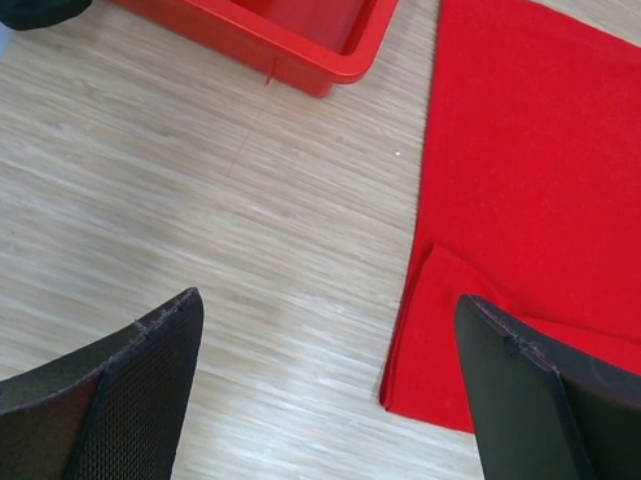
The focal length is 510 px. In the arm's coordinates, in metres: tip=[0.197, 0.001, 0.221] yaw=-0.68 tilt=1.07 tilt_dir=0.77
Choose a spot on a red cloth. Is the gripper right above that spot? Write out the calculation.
Red cloth: at (589, 175)
Going straight down, the gripper lands at: (268, 322)
Offset right in the picture: about 0.266 m
Offset up in the picture: about 0.125 m
Picture right, in the arm's axes = (cos(yaw), sin(yaw)) = (cos(-0.68), sin(-0.68)) = (0.778, -0.629)
Picture up, in the arm's axes = (-sin(yaw), cos(yaw)) = (0.629, 0.778)
Move = offset right * picture right + offset up * picture up = 0.266 * (0.778, -0.629) + 0.125 * (0.629, 0.778) = (0.286, -0.070) m
Target = tip + move = (0.197, 0.001) + (0.286, -0.070) = (0.483, -0.069) m
Length of the move = sqrt(0.286^2 + (-0.070)^2) = 0.294 m
Lined up (within 0.02 m)? 0.294 >= 0.02, so no
